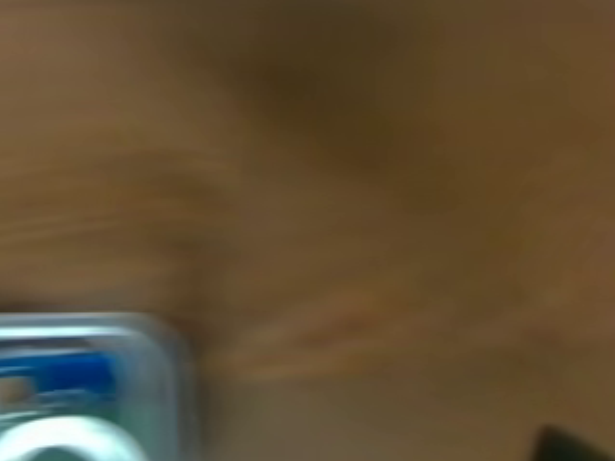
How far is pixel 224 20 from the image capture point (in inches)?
12.30

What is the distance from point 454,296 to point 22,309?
207 millimetres

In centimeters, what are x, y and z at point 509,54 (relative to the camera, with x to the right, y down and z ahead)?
(10.3, -9.0, 33.8)

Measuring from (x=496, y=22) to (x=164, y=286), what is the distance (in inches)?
8.56

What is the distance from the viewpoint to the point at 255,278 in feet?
0.982

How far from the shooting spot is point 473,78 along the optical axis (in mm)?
333

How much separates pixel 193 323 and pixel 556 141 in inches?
8.08

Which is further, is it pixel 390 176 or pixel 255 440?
pixel 390 176

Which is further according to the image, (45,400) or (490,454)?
(490,454)

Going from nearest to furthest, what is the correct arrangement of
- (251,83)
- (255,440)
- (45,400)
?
(45,400) → (255,440) → (251,83)

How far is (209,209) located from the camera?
29.9 cm

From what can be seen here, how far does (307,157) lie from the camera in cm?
31.1

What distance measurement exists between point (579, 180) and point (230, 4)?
7.80 inches

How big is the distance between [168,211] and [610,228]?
0.730ft

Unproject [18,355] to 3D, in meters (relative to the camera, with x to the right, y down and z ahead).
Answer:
(-0.132, 0.057, 0.271)

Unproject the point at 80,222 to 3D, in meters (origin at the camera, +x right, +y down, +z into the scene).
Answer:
(-0.108, -0.004, 0.287)

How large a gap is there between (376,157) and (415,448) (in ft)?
0.466

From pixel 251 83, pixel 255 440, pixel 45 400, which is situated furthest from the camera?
pixel 251 83

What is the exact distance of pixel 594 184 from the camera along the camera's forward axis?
337 mm

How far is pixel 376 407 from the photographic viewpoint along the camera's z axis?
303 mm

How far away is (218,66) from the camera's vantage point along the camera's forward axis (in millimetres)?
309

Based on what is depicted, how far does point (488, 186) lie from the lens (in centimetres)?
32.7
